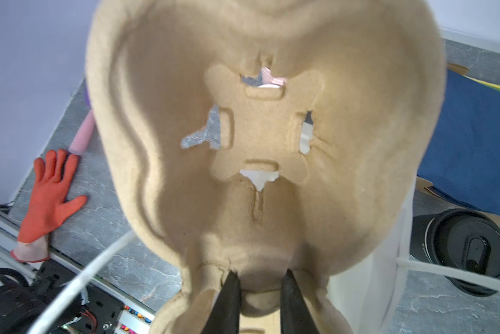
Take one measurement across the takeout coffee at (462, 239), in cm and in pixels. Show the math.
Actual span: about 7.2 cm
Opposite edges: (456, 268), (469, 209)
Span in the image = sqrt((469 - 456)^2 + (268 - 209)^2) = 60 px
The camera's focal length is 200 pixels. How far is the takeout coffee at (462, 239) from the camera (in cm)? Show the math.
Distance from the camera = focal length * actual span / span in the image = 200 * 7.2 / 60 = 24.0 cm
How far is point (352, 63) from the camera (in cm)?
6.2
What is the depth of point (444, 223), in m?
0.253
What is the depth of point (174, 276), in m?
0.388
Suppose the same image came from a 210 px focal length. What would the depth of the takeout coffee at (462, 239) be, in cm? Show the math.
Distance from the camera = focal length * actual span / span in the image = 210 * 7.2 / 60 = 25.2 cm
